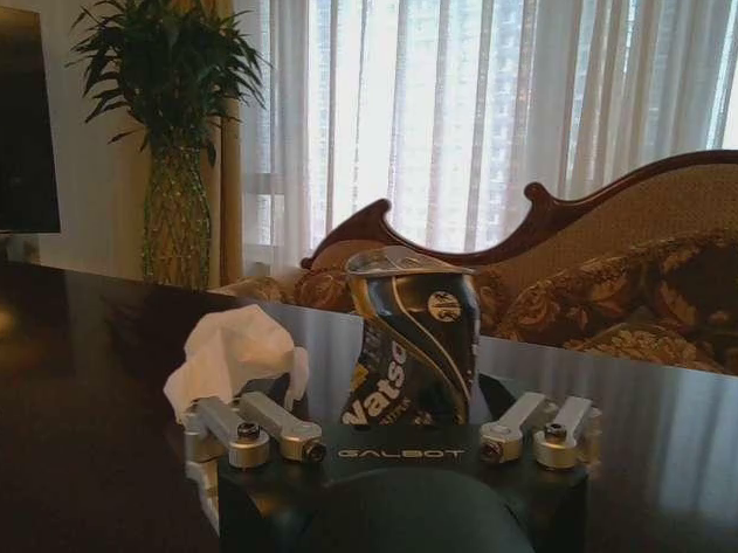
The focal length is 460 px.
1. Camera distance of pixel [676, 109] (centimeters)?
Somewhere near 187.0 centimeters.
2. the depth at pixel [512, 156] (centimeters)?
211.5 centimeters.
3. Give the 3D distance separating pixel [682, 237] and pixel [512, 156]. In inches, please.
They're about 41.3 inches apart.
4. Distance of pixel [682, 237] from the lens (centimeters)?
It's 118.2 centimeters away.
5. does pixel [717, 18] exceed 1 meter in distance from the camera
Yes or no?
yes
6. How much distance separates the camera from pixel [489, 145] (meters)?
2.148 meters, roughly.
